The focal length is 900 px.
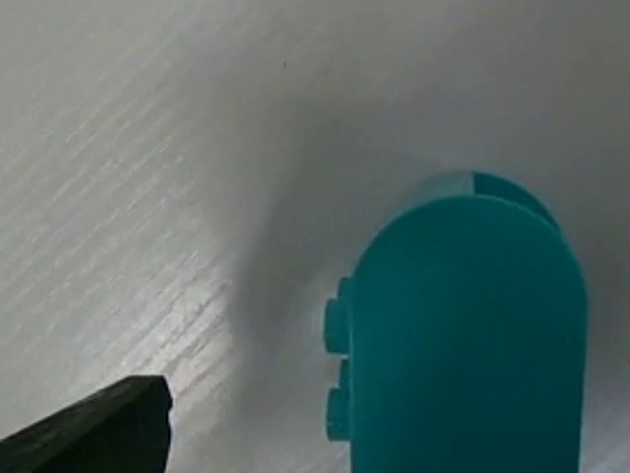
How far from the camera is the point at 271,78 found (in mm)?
168

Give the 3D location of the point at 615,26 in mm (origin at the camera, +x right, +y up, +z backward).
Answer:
(53, 37, -156)

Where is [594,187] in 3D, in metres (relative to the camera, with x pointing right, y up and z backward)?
(0.052, 0.009, -0.161)

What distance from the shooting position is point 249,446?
18.3cm

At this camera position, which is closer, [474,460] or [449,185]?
[474,460]

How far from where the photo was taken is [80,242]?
180 mm

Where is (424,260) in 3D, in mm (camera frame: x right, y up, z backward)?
(17, -4, -138)

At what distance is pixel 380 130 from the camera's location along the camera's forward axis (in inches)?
6.56

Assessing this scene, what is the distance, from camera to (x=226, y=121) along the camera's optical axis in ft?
0.562

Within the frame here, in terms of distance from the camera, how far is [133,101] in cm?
17.4

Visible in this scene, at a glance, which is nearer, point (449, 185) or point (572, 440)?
point (572, 440)

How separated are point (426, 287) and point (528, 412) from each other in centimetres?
2.6

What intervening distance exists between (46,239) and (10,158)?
0.054ft

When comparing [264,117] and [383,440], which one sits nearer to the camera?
[383,440]

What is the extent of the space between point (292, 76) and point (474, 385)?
0.066m

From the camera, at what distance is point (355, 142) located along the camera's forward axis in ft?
0.550

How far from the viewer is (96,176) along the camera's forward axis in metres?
0.177

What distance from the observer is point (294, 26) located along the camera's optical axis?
166 mm

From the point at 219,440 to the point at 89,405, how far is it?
5.4 cm

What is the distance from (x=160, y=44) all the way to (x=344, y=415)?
75 millimetres
